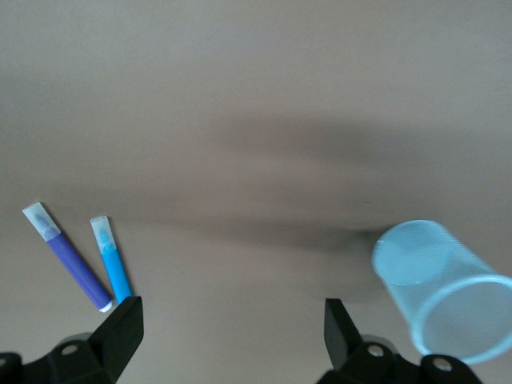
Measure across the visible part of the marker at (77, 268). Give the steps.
Real size ≈ 13.2 cm
Edges: (30, 206), (108, 309)
Size in the image = sqrt((108 - 30)^2 + (309 - 206)^2) = 129 px
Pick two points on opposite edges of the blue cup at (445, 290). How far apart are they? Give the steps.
Real size ≈ 7.7 cm
Edges: (402, 314), (490, 267)
Size in the image = sqrt((490 - 402)^2 + (314 - 267)^2) = 100 px
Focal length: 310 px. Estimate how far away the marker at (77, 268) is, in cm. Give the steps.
Distance = focal length * real size / size in the image = 310 * 13.2 / 129 = 31.7 cm
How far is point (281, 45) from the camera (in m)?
0.249
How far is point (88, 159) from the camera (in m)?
0.281
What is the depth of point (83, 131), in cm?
27.1
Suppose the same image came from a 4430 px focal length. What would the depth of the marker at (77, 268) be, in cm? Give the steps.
Distance = focal length * real size / size in the image = 4430 * 13.2 / 129 = 453.3 cm
